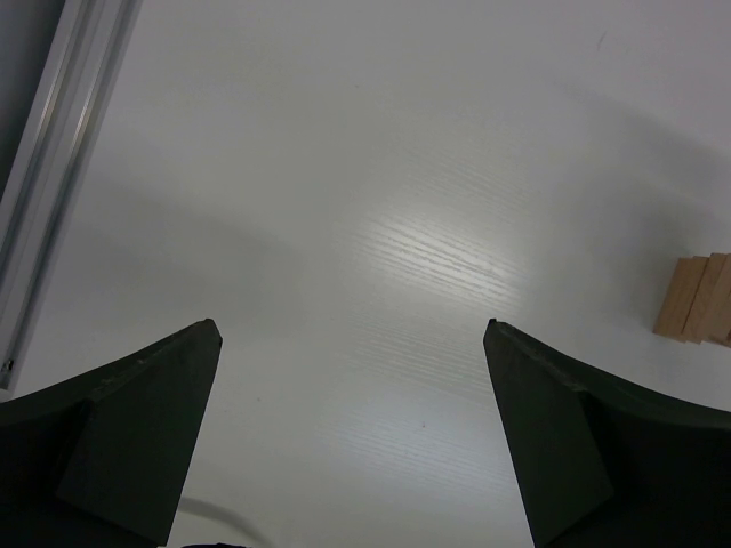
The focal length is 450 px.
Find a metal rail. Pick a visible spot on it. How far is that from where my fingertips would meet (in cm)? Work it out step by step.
Where the fingertips would meet: at (349, 330), depth ~ 14.9 cm
Metal rail: at (51, 171), depth ~ 31.8 cm
Ahead = object depth - fingertip depth = 31.8 - 14.9 = 16.9 cm
Right of the fingertips ~ -22.1 cm
Down from the fingertips ~ -9.2 cm
Straight-line distance = sqrt(ahead**2 + right**2 + down**2) = sqrt(16.9**2 + (-22.1)**2 + (-9.2)**2) = 29.3 cm
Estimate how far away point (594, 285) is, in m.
0.40
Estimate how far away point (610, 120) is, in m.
0.38
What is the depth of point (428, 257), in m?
0.37
